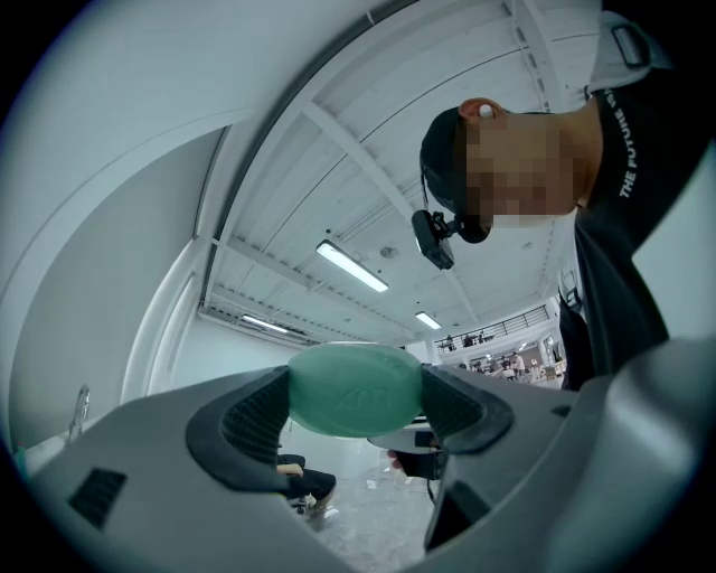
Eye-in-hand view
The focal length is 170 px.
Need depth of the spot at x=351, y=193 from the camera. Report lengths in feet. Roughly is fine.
5

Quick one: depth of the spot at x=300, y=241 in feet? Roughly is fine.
7

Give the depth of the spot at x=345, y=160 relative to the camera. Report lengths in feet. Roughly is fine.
4

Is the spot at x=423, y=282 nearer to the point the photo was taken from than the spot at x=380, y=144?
no

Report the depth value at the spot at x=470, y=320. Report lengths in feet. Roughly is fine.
14

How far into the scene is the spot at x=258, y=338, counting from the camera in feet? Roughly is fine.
15

